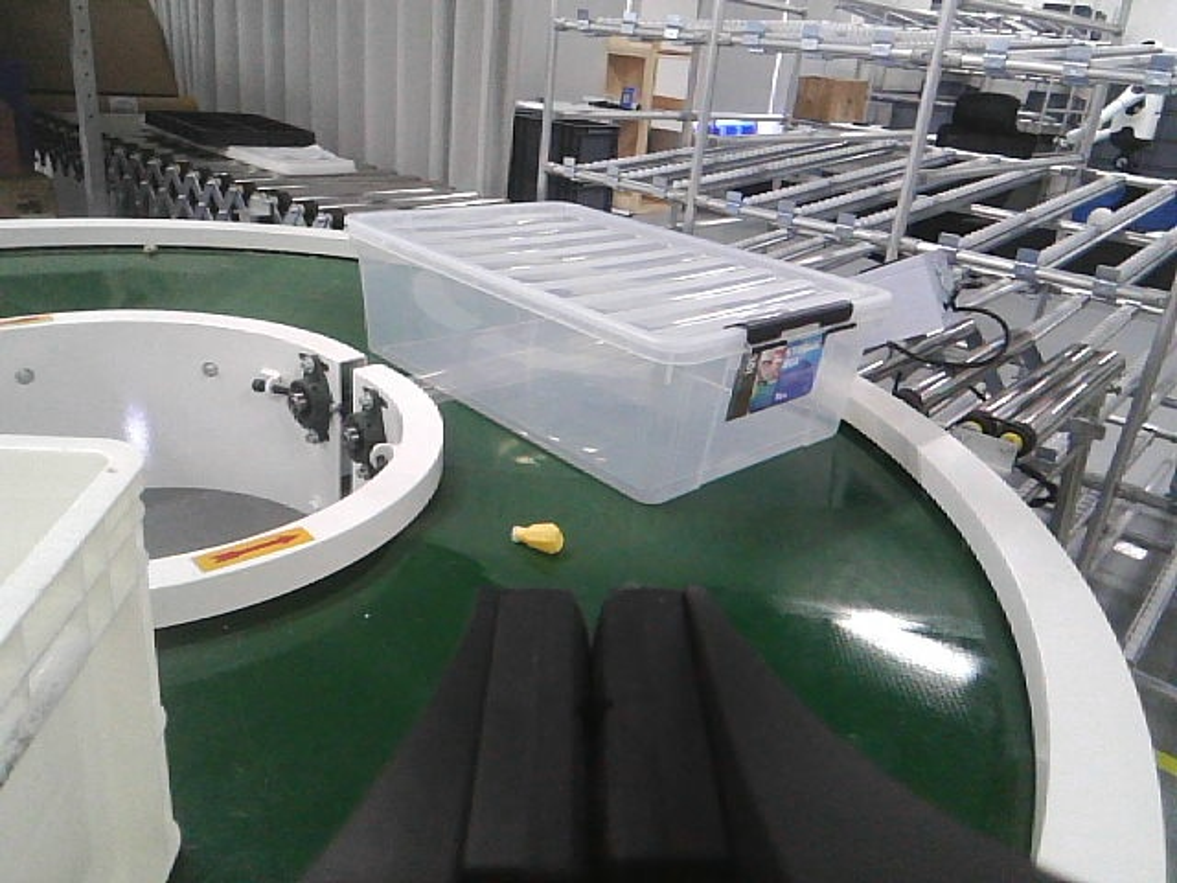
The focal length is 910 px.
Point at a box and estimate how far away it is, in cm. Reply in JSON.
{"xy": [615, 339], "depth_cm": 81.7}
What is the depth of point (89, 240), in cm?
157.2
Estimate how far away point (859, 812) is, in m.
0.075
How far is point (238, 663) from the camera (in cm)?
61.4
